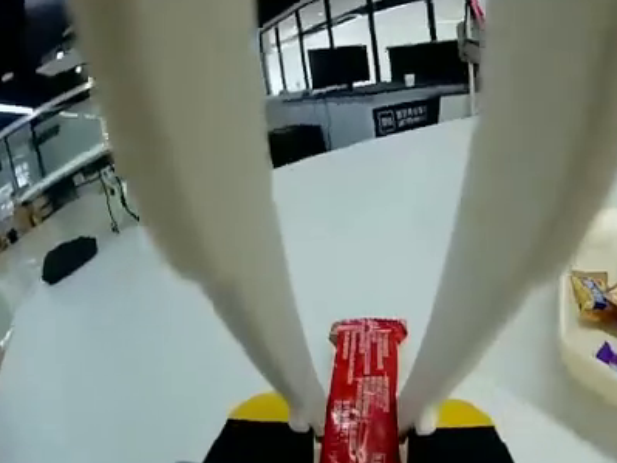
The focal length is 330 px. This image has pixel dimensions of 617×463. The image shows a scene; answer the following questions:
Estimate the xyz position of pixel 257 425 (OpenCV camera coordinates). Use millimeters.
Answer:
(-16, 53, 78)

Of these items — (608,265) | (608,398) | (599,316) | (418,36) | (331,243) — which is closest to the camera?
(608,398)

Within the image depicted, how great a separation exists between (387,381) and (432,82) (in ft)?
7.820

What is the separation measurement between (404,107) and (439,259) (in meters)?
1.964

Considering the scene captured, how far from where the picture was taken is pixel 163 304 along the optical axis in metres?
0.238

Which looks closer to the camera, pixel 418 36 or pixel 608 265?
pixel 608 265

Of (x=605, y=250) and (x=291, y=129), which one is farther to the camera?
(x=291, y=129)

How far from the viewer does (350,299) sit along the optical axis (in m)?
0.198

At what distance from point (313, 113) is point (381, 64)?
1.826 meters

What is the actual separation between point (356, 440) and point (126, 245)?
38.7 cm

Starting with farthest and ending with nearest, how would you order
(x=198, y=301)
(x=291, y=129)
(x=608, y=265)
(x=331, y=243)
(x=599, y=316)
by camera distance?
(x=291, y=129) > (x=331, y=243) > (x=198, y=301) > (x=608, y=265) > (x=599, y=316)

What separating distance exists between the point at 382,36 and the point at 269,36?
2.504m

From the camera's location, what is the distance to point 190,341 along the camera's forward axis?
0.193 metres

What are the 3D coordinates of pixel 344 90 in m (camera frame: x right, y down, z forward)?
(0.247, -1.089, 2.342)

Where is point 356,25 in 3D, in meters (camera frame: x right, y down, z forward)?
(0.524, -2.681, 3.594)

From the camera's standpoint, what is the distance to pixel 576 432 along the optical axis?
3.09 inches

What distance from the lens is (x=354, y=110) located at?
6.530 feet

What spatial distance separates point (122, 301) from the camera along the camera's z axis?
256 mm

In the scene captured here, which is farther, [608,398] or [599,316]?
[599,316]

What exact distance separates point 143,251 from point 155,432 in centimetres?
25.3

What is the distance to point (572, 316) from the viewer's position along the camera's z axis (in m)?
0.120

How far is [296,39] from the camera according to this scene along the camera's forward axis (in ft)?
14.841

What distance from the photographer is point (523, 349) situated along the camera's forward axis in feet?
0.419
